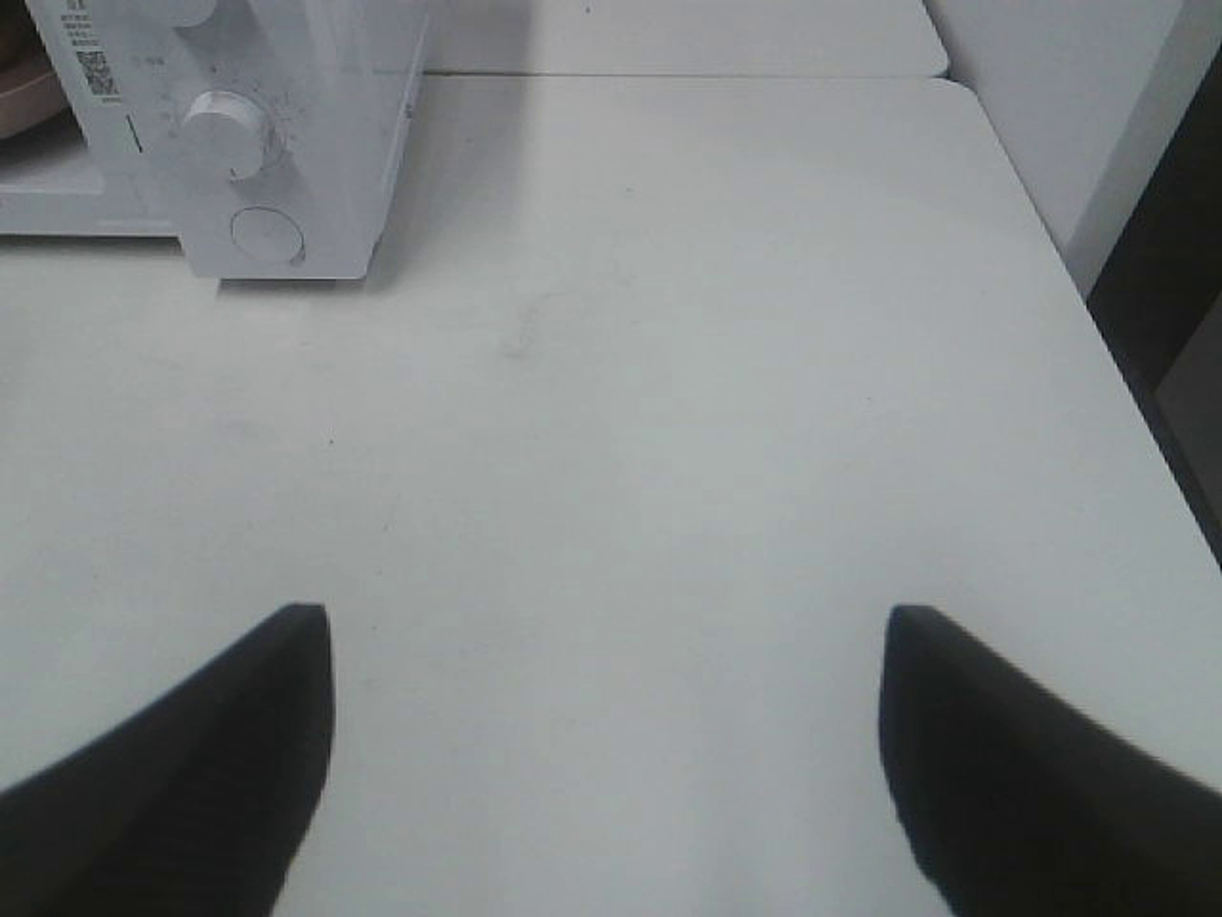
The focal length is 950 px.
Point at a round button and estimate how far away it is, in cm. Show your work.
Position in the image: (231, 138)
Endpoints: (201, 163), (259, 105)
Span in the image = √((259 - 201)² + (163 - 105)²) = 82 px
Real span ≈ 3.8 cm
Distance from the camera = focal length · real span / span in the image = 950 · 3.8 / 82 = 44.0 cm
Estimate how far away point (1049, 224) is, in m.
0.59
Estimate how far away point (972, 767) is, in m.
0.10
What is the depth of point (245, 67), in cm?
42.4
